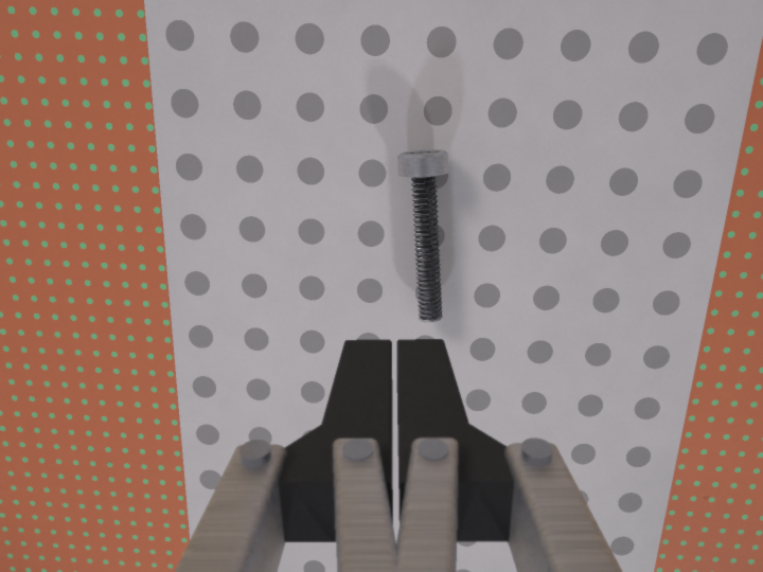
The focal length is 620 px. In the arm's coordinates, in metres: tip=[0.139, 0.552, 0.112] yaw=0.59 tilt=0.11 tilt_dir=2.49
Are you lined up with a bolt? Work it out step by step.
Bolt: pixel (426, 225)
Where the gripper would land: (404, 227)
Error right in the image ≈ 0.009 m
Error up in the image ≈ 0.004 m
Image right, in the arm's axes = (cos(yaw), sin(yaw)) = (cos(0.59), sin(0.59)) = (0.831, 0.556)
Image up, in the arm's axes = (-sin(yaw), cos(yaw)) = (-0.556, 0.831)
Move = error right × image right + error up × image up = 0.009 × (0.831, 0.556) + 0.004 × (-0.556, 0.831) = (0.005, 0.008) m
New position = tip + move = (0.139, 0.552) + (0.005, 0.008) = (0.144, 0.560) m
Length of the move = √(0.005² + 0.008²) = 0.009 m
Lined up (within 0.02 m)? 0.009 < 0.02, so yes
